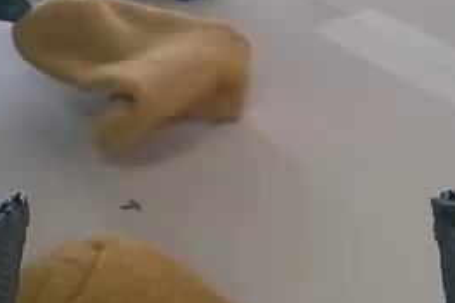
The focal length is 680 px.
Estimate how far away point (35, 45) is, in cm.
32.6
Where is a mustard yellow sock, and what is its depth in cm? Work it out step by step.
Pixel: (165, 64)
Edges: (17, 50), (243, 104)
Apparent size = √((243 − 17)² + (104 − 50)²) = 232 px
Actual size ≈ 11.2 cm
Distance = focal length × actual size ÷ apparent size = 680 × 11.2 ÷ 232 = 32.8 cm
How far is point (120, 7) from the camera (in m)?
0.338
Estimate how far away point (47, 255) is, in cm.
23.2
